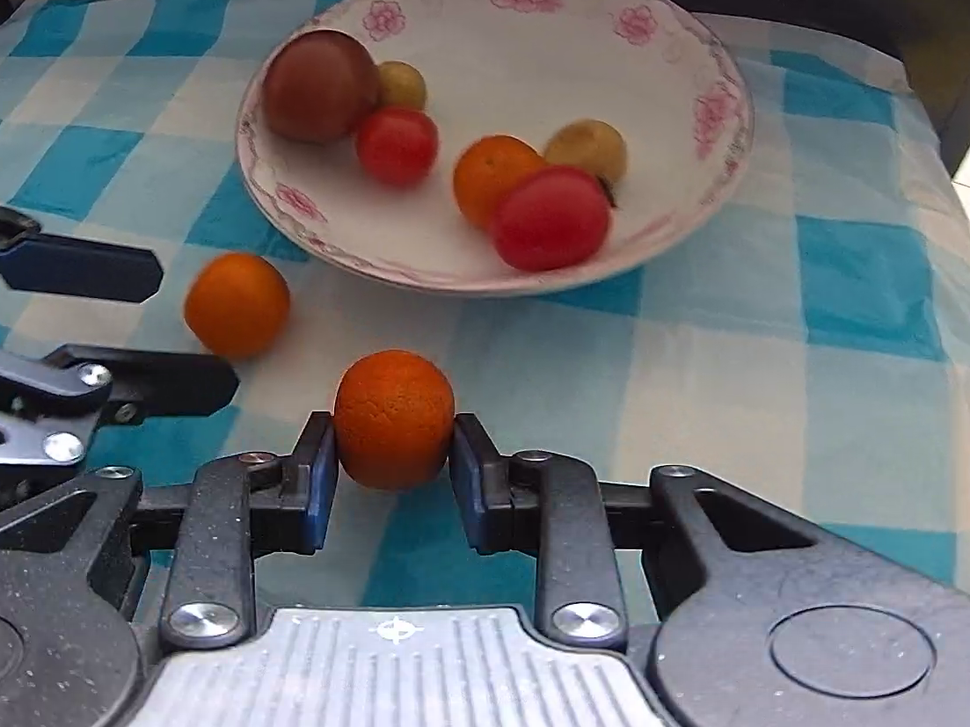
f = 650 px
> If the wrist camera were rolled a full turn about its viewing axis before the shot, which side of the dark brown-red fruit at x=320, y=85 would the red tomato at x=555, y=220 appear on, left or right?
Right
> To move the view from the dark brown-red fruit at x=320, y=85 over to the red tomato at x=555, y=220, should the camera pan right or left?
Right
